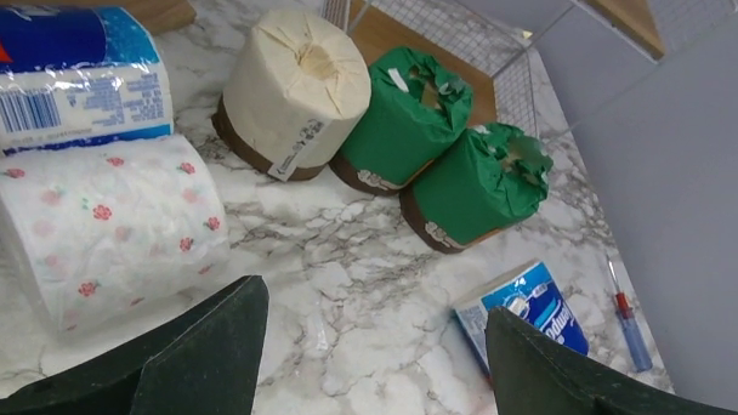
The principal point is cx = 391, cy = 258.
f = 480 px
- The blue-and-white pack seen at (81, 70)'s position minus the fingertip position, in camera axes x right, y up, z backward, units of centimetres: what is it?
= (-19.1, 13.8, -15.0)
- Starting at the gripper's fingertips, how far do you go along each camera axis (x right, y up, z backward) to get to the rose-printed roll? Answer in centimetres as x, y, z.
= (-15.8, 3.7, -12.8)
